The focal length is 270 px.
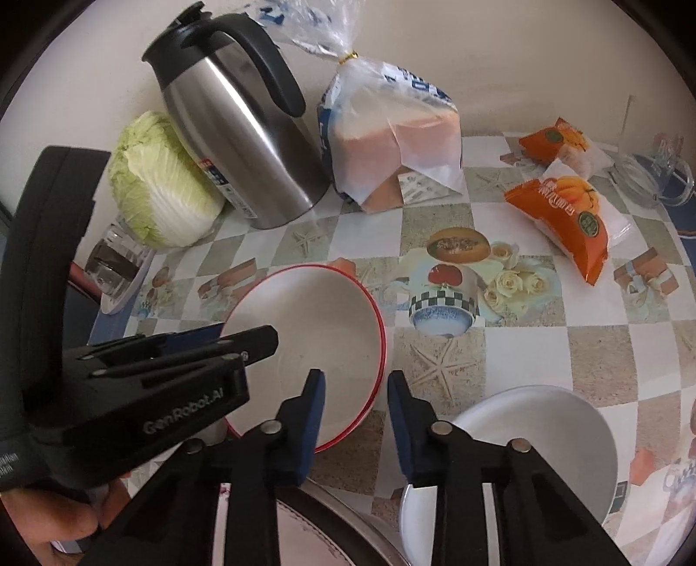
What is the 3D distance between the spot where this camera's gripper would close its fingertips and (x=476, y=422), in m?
0.063

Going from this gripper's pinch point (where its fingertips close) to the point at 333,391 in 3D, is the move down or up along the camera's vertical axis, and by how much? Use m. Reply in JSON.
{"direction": "down", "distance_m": 0.025}

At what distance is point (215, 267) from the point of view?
30.8 cm

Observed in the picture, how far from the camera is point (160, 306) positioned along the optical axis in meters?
0.323

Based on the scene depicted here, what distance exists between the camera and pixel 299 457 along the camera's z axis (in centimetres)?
6.9

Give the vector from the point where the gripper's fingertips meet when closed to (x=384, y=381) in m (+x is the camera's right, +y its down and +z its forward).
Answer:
(0.021, 0.016, 0.052)

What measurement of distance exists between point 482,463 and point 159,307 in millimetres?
421

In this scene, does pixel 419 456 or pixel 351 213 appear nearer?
pixel 419 456

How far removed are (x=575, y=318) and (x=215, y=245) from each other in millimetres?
413

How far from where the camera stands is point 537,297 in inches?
6.56

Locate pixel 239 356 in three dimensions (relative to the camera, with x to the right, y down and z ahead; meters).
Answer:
(-0.041, 0.018, 0.090)

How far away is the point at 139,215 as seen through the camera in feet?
0.829

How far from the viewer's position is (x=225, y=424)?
20.4 centimetres

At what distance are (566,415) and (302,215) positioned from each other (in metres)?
0.304

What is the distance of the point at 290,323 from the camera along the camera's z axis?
0.625 ft

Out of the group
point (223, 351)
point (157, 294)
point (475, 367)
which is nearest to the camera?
point (223, 351)

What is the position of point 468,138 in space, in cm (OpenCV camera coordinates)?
(14.6, -21.3, 26.7)

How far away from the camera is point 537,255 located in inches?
7.04

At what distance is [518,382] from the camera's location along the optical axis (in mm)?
148

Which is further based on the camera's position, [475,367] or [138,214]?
[138,214]

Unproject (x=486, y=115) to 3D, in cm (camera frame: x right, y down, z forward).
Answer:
(17.2, -24.6, 24.7)

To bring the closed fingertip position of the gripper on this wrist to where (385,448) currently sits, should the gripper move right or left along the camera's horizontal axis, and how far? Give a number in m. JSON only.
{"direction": "right", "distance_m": 0.020}

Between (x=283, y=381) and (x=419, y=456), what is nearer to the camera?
(x=419, y=456)

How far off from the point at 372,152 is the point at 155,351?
19.9 cm

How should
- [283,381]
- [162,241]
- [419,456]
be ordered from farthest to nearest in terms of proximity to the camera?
[162,241]
[283,381]
[419,456]

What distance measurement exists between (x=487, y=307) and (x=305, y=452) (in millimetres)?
160

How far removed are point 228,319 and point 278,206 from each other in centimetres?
16.2
